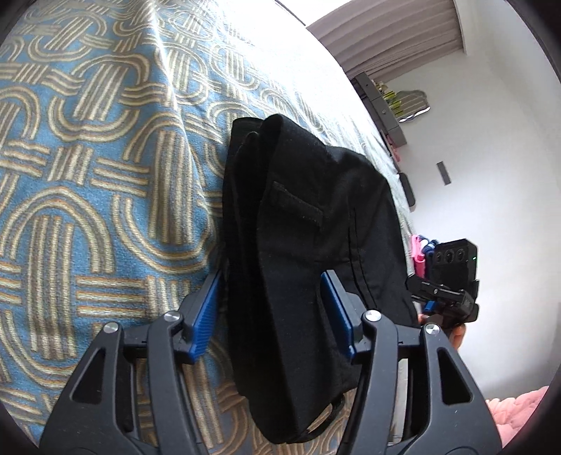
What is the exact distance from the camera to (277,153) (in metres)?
0.12

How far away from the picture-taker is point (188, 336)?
6.7 centimetres

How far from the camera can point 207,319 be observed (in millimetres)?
85

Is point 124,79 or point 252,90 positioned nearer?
point 124,79

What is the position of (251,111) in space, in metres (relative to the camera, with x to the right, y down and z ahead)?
(-0.019, -0.106, 0.183)

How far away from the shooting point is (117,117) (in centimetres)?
8.7

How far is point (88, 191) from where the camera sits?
69mm

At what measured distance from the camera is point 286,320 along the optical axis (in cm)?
10.1

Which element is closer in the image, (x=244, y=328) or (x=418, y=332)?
(x=418, y=332)

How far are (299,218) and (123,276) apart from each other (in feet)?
0.33

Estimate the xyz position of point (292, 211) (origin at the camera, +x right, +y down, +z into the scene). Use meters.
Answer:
(0.012, -0.008, 0.126)

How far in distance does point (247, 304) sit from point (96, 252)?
2.91 inches

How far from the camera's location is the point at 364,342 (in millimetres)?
69

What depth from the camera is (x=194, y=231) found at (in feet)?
0.35

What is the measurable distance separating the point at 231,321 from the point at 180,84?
0.17 m

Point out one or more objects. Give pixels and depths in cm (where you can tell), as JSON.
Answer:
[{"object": "blue patterned blanket", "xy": [88, 196], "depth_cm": 6.8}, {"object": "shelf", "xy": [389, 112]}]

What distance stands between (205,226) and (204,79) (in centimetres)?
13.7

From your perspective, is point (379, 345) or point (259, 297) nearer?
point (379, 345)
